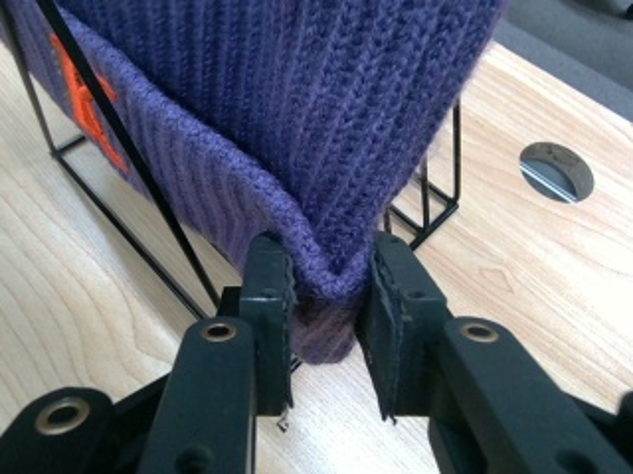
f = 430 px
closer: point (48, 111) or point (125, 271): point (125, 271)
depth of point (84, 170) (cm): 24.6
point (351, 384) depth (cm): 21.0
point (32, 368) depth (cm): 19.3
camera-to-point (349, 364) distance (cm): 21.5
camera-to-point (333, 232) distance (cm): 8.2
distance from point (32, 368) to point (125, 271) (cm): 6.1
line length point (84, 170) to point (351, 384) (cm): 19.4
